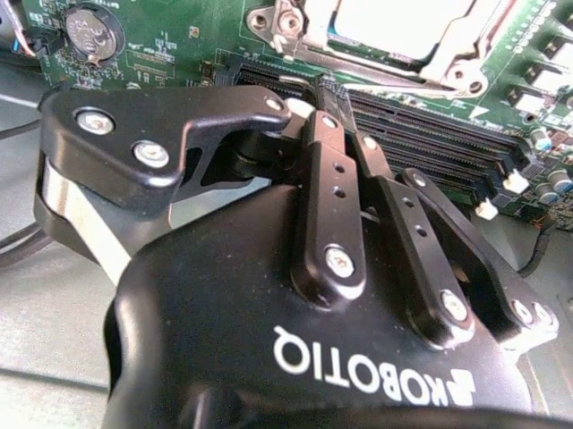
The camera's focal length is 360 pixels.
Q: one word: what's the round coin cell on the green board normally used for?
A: Power
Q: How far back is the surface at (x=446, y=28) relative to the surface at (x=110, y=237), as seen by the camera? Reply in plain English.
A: 62 millimetres farther.
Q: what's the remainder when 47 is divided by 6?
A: The remainder is 5.
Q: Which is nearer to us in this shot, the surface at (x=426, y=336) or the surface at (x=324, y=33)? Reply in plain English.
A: Closer: the surface at (x=426, y=336)
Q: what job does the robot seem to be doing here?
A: Working on computer board hardware
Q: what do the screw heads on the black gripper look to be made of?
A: They look like shiny metal, probably steel.
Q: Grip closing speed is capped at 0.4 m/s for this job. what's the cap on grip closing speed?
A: The grip closing speed is capped at 0.4 m/s.
